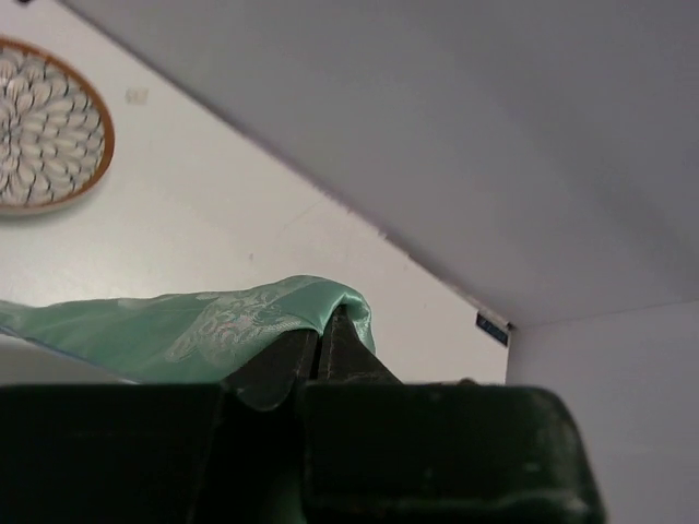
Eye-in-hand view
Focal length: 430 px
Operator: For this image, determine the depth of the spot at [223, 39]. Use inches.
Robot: About 21.0 inches
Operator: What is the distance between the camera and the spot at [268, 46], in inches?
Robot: About 20.7 inches
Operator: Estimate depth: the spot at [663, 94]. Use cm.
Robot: About 44.6 centimetres
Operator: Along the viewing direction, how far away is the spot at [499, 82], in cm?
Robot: About 48.4 centimetres
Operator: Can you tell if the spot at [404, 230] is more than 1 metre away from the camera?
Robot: No
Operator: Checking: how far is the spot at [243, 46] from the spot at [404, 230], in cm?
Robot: About 39.5 centimetres
